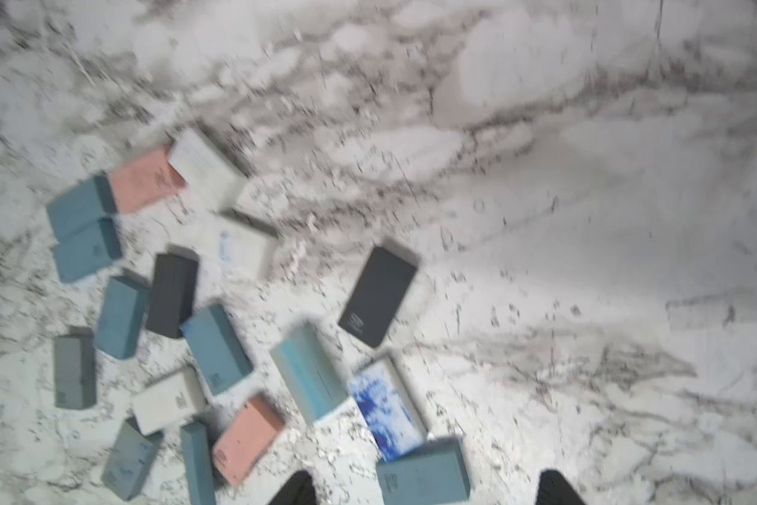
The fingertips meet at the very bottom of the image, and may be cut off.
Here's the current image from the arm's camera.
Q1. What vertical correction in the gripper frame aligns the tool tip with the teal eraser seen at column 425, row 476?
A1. 3.7 in down.

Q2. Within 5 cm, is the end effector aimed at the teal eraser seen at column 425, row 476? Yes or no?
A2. No.

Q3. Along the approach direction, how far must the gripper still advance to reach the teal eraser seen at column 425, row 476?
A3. 3.1 in.

